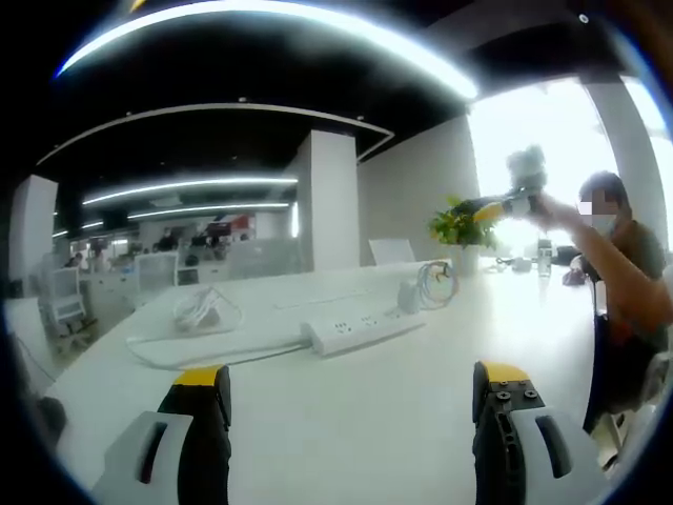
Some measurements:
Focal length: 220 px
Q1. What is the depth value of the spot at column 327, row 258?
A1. 289.7 centimeters

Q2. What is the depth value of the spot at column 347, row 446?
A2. 12.5 centimeters

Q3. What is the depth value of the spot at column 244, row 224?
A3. 422.6 centimeters

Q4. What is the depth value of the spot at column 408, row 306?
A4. 36.0 centimeters

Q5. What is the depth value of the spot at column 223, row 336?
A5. 33.3 centimeters

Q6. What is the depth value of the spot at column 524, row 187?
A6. 25.1 centimeters

